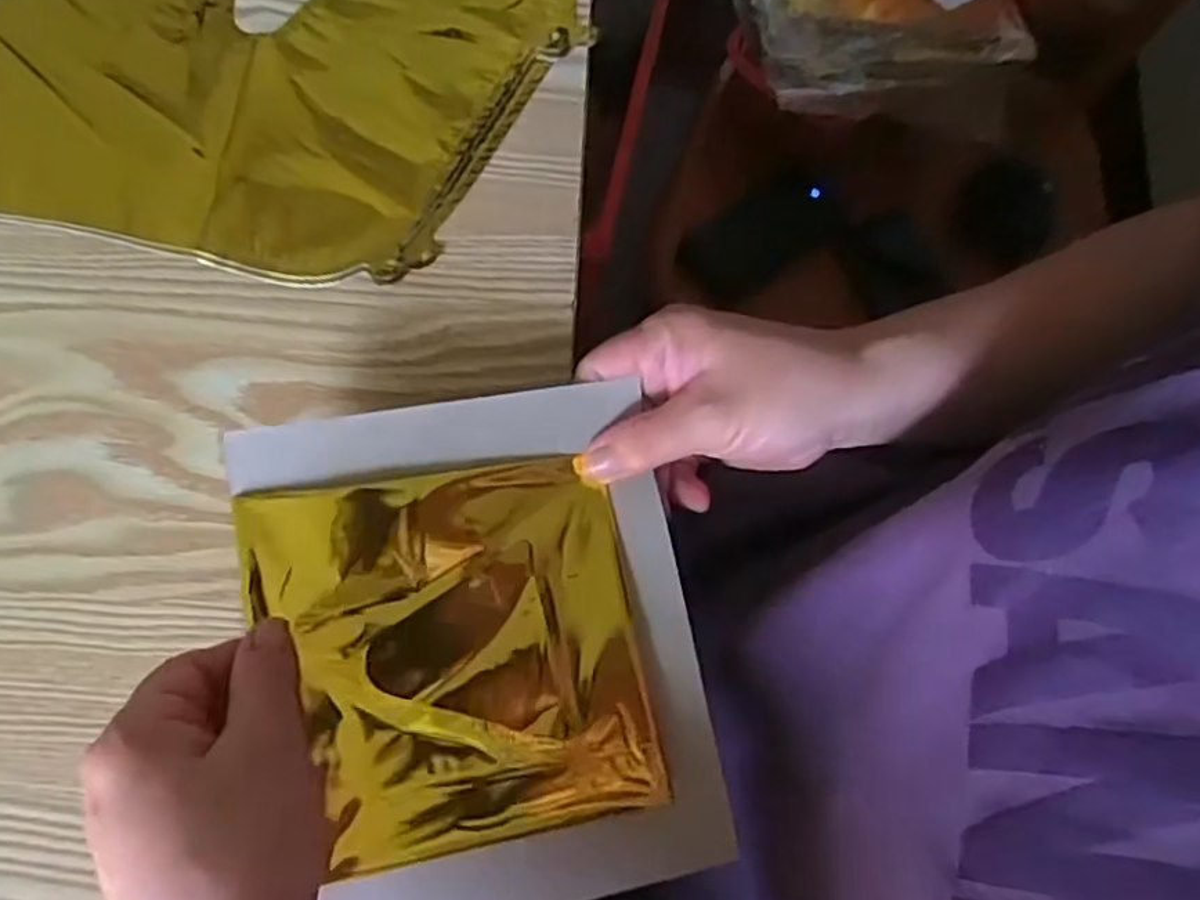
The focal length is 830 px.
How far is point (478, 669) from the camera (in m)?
0.304
